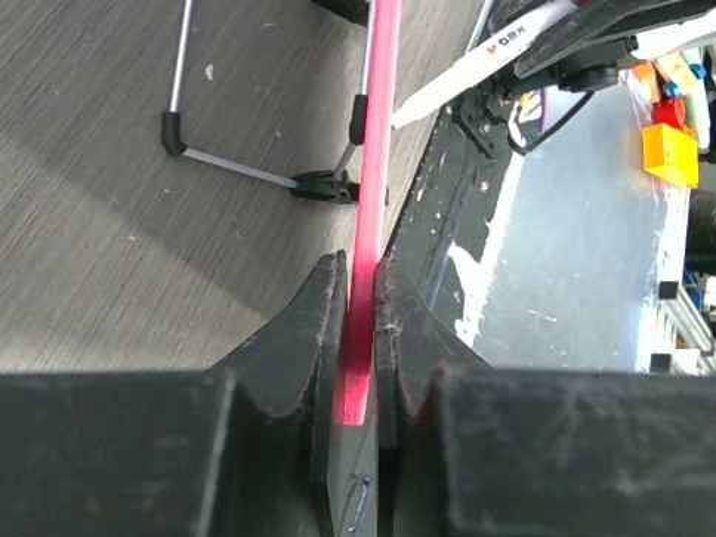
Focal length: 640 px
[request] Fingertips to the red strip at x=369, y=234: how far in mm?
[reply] The fingertips are 15 millimetres from the red strip at x=369, y=234.
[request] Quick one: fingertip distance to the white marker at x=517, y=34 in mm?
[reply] approx 110 millimetres
